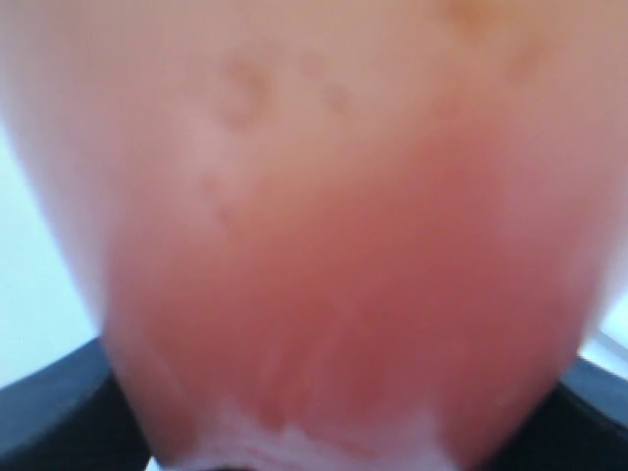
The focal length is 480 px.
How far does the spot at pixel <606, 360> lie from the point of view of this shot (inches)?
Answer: Around 8.0 in.
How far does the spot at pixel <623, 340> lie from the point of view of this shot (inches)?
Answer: Around 7.9 in.
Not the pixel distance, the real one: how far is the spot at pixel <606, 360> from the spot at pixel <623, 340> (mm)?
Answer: Around 11 mm.
